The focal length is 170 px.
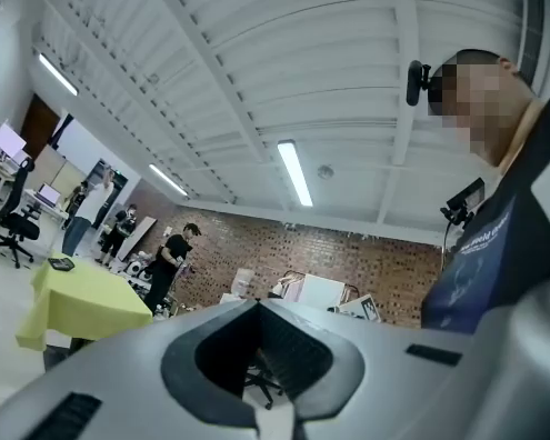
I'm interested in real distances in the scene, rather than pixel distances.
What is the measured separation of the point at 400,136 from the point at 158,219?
689.3 cm

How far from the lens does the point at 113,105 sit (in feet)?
7.052

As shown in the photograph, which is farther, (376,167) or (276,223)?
(276,223)

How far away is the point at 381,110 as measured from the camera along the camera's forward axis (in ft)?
4.800

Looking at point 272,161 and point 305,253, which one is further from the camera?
point 305,253

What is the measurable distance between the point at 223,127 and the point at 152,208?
5.693 meters

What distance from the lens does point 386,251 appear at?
8.643 feet

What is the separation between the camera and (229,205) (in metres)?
4.404

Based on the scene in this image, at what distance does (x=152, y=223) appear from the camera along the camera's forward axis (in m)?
5.217

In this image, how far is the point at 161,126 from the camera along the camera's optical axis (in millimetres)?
2338

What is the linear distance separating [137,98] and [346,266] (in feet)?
14.719

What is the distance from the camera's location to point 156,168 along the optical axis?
327.1cm

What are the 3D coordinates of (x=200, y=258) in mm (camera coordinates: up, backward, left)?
(-960, -3833, 1810)

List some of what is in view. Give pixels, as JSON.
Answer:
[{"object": "calculator", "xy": [63, 263]}]

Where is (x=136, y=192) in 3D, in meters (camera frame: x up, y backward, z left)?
(1.532, -7.642, 7.864)

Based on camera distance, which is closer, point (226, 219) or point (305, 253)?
point (305, 253)

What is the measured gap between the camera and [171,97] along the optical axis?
1.927m

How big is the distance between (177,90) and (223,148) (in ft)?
4.049
